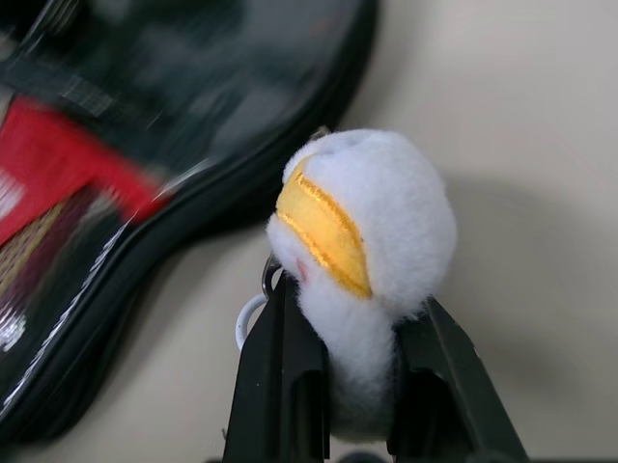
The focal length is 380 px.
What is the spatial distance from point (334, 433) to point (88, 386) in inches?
4.30

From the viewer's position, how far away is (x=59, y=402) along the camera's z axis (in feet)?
0.44

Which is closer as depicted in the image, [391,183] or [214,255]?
[391,183]

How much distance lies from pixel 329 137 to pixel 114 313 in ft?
0.33

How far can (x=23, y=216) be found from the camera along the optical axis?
0.15 metres

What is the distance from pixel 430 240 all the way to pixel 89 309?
118mm

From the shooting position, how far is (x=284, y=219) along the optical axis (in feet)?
0.24

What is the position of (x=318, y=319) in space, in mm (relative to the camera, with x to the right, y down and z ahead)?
(2, 15, 64)

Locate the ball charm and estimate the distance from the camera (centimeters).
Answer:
[362, 227], 6.2 centimeters

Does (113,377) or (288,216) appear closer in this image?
(288,216)

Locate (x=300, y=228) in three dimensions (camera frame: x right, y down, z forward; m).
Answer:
(-0.001, -0.001, 0.068)

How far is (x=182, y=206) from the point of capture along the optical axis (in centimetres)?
12.1

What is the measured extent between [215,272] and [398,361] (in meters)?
0.09

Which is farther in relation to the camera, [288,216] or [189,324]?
[189,324]

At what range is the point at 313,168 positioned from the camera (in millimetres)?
71

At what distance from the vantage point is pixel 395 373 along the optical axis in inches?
2.52

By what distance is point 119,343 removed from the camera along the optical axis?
14.0cm

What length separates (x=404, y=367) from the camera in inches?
2.43
